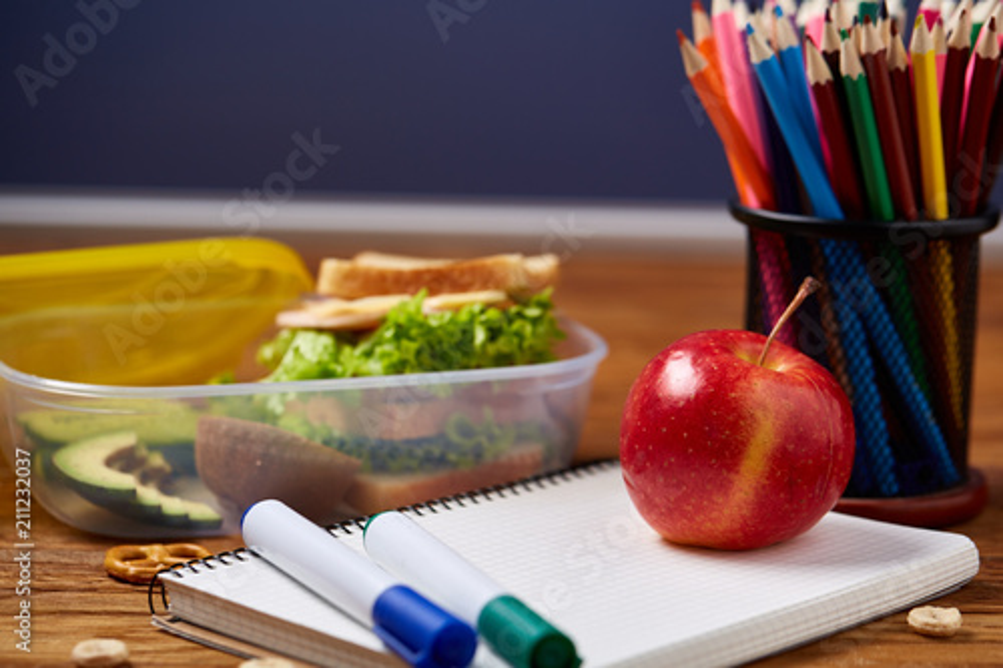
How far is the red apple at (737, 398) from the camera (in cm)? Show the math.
Edges: (804, 281), (804, 533)
True size across the line of sight ≈ 7.9 cm
Size in pixels = 533 - 281 = 252 px
Focal length ≈ 2600 px
Distance = focal length * true size / size in pixels = 2600 * 7.9 / 252 = 81.5 cm
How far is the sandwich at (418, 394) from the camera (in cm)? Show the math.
Edges: (196, 423), (594, 345)
True size across the line of sight ≈ 14.1 cm
Size in pixels = sqrt((594 - 196)^2 + (423 - 345)^2) = 406 px
Distance = focal length * true size / size in pixels = 2600 * 14.1 / 406 = 90.3 cm
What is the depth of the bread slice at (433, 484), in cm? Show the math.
Edges: (343, 502), (545, 467)
True size across the line of sight ≈ 7.0 cm
Size in pixels = sqrt((545 - 343)^2 + (502 - 467)^2) = 205 px
Distance = focal length * true size / size in pixels = 2600 * 7.0 / 205 = 88.8 cm
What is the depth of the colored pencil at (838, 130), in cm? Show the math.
Edges: (810, 39), (851, 219)
True size across the line of sight ≈ 6.0 cm
Size in pixels = sqrt((851 - 810)^2 + (219 - 39)^2) = 185 px
Distance = focal length * true size / size in pixels = 2600 * 6.0 / 185 = 84.3 cm
